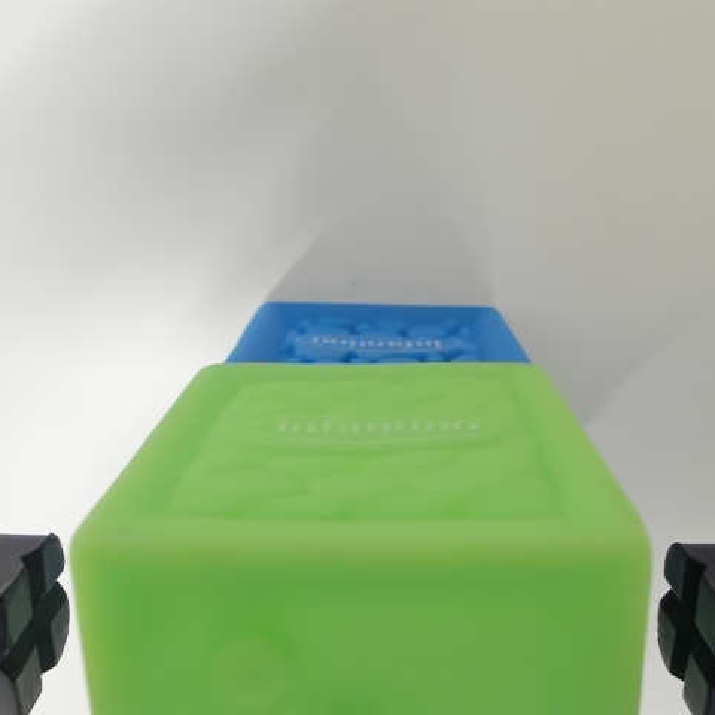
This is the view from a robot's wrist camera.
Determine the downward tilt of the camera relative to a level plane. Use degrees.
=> 73
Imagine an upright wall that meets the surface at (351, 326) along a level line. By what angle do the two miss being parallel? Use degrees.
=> 2
